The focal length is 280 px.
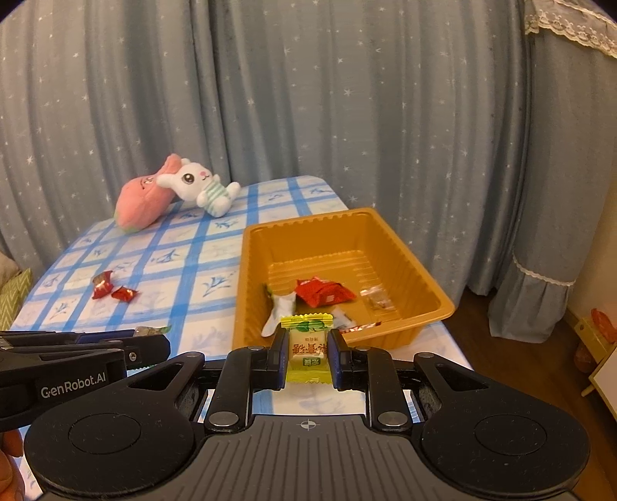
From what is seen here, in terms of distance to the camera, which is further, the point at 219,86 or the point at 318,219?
the point at 219,86

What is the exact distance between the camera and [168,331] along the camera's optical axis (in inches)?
14.25

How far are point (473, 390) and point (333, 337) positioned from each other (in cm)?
6.8

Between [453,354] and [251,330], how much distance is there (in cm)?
22.0

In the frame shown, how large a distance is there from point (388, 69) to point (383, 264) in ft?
2.552

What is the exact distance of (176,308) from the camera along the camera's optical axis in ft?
1.318

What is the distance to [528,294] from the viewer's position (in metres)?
0.973

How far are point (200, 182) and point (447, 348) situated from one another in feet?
1.940

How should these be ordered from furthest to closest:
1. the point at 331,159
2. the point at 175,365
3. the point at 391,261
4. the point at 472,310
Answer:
1. the point at 472,310
2. the point at 331,159
3. the point at 391,261
4. the point at 175,365

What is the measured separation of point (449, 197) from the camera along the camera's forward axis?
3.388 feet

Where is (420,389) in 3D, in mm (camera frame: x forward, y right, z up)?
(78, 34, -37)

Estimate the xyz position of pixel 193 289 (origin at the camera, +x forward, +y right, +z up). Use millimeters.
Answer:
(440, -181, -35)

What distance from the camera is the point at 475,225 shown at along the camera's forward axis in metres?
1.040

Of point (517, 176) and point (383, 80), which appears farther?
point (517, 176)

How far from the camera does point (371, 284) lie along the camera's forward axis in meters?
0.405

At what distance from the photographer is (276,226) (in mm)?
455

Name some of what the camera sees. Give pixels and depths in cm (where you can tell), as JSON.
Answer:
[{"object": "white wrapper", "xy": [280, 314]}, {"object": "red packet", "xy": [322, 293], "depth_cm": 35.7}, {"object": "yellow-wrapped candy", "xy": [307, 347], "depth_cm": 13.4}]

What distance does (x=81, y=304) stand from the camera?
0.427 metres
